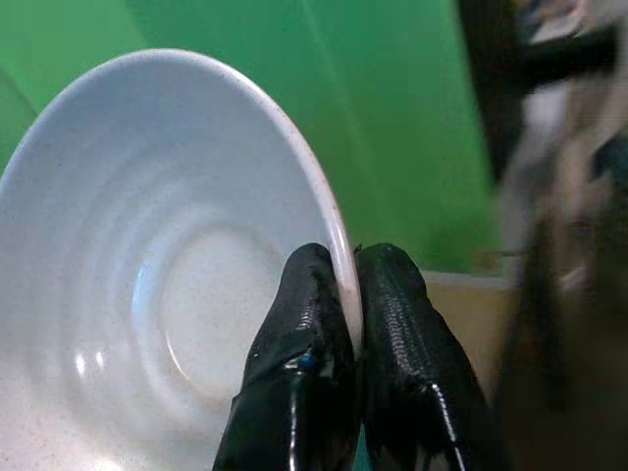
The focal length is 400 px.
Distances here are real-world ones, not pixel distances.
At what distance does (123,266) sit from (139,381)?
0.154 ft

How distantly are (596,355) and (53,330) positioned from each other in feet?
3.34

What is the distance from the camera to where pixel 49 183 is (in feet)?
0.51

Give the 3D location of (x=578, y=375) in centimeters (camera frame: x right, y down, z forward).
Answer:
(59.3, 32.3, 89.0)

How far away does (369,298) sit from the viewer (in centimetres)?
7.3

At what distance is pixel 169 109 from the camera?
132 millimetres

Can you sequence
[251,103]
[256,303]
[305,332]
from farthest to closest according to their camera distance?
[256,303]
[251,103]
[305,332]

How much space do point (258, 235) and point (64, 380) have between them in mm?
103

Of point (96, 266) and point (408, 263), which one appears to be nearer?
point (408, 263)

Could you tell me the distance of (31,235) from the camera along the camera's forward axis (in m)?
0.16

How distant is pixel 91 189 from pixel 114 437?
0.10m

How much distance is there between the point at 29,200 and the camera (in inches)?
6.13

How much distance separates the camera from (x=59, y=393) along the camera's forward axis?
159mm

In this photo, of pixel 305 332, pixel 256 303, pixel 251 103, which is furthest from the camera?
pixel 256 303

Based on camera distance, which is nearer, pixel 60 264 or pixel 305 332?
pixel 305 332

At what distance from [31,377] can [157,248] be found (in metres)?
0.07

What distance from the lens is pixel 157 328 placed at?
162 millimetres

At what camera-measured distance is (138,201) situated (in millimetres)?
160

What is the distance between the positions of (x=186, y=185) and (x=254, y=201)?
0.03m

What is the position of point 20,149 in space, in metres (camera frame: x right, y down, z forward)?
(-0.108, -0.030, 0.147)

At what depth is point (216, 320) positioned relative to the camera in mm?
147

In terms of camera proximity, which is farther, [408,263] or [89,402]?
[89,402]

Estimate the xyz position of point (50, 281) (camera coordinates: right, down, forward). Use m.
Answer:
(-0.109, 0.021, 0.164)
